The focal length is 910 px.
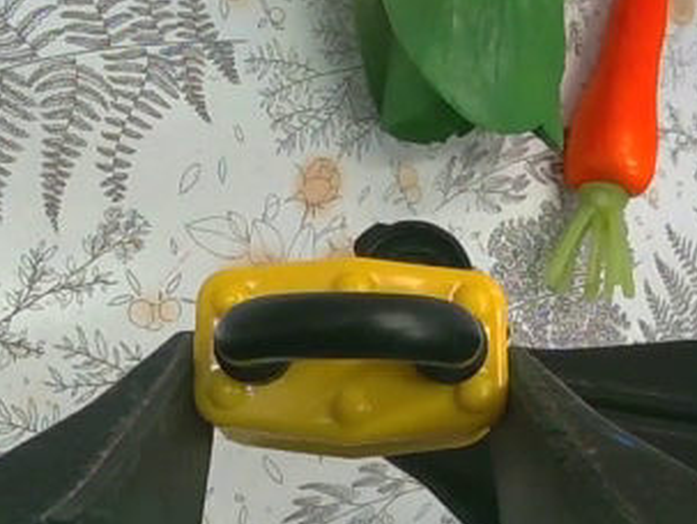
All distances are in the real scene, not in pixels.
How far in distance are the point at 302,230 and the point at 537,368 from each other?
221mm

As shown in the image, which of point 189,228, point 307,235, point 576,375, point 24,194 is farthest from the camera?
point 307,235

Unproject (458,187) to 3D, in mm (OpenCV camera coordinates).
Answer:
(48, -32, 393)

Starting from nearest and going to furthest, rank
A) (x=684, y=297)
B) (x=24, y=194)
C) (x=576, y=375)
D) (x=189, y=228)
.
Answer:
(x=576, y=375), (x=24, y=194), (x=189, y=228), (x=684, y=297)

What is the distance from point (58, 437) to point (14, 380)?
0.19 m

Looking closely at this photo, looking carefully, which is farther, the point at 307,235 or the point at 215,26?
the point at 307,235

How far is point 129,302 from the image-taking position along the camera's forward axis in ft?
0.99

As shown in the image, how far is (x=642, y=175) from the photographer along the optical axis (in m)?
0.41

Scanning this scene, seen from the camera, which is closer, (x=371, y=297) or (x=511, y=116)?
(x=371, y=297)

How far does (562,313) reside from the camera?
433 millimetres

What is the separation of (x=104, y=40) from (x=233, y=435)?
19.9 centimetres

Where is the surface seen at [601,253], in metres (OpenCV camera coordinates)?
(0.117, -0.004, 0.415)

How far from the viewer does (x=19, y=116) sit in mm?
279

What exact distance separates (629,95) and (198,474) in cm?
33.4

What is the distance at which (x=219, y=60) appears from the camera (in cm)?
32.1

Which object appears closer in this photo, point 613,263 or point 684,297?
point 613,263

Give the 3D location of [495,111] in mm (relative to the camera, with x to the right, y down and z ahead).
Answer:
(53, -54, 323)

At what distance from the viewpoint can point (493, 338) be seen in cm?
12.7

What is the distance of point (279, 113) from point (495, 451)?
0.737ft

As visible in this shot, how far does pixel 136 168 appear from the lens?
302mm

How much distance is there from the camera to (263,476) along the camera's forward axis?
0.33 metres

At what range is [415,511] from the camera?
1.232ft

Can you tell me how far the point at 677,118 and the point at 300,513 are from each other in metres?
0.31
